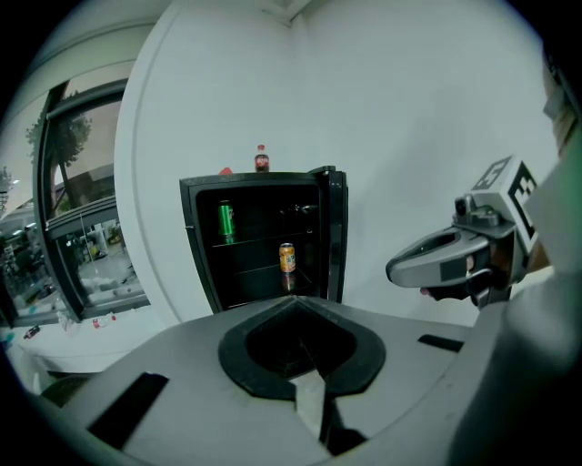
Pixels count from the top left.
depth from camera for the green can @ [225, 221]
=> around 15.8 in
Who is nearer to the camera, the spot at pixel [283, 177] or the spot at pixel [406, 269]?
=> the spot at pixel [406, 269]
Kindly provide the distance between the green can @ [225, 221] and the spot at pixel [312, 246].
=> around 11.3 in
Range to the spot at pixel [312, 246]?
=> around 17.4 in
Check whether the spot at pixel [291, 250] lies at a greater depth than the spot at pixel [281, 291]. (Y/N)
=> Y
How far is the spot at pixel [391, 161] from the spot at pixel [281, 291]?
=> around 26.0 in
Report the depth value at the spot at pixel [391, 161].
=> around 17.9 in
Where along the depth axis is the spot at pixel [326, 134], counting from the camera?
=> around 26.2 in
